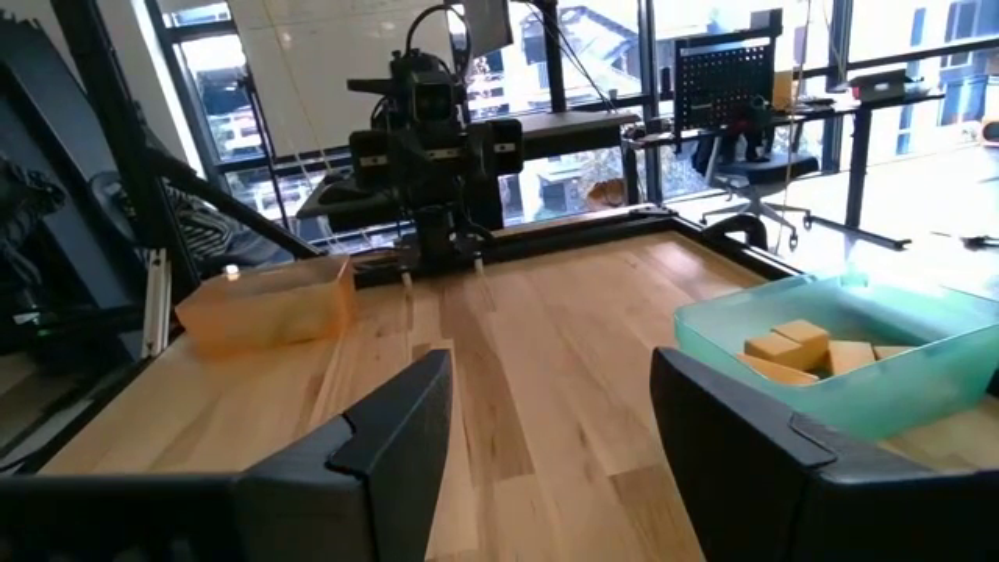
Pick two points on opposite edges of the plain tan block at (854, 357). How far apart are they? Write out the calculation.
Real span ≈ 3.5 cm
Endpoints: (829, 357), (874, 357)
Apparent span = 874 − 829 = 45 px
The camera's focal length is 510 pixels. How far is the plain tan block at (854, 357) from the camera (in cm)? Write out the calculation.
Distance = focal length × real span / apparent span = 510 × 3.5 / 45 = 39.7 cm
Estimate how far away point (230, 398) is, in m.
0.49
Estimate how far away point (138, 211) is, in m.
0.65
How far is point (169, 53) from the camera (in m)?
2.81
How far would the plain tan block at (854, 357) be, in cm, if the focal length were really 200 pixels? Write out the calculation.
Distance = focal length × real span / apparent span = 200 × 3.5 / 45 = 15.6 cm
